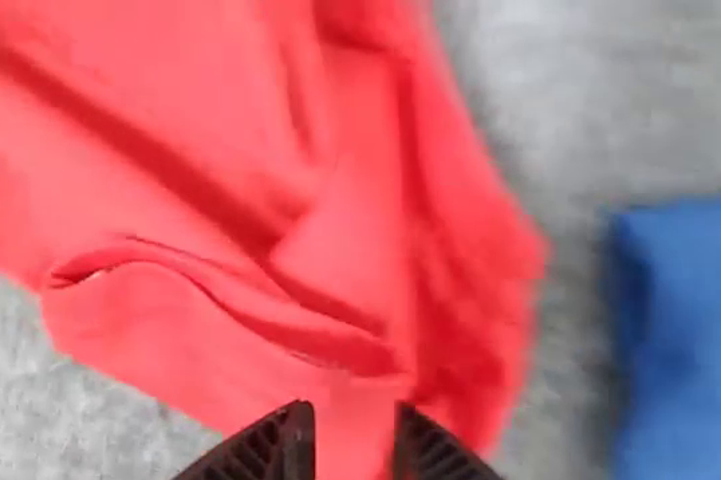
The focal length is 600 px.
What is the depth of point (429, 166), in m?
0.176
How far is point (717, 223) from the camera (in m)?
0.174
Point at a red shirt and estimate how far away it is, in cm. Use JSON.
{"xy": [232, 201], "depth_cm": 17.1}
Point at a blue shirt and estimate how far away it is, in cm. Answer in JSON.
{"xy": [700, 404], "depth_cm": 18.2}
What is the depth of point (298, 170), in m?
0.169
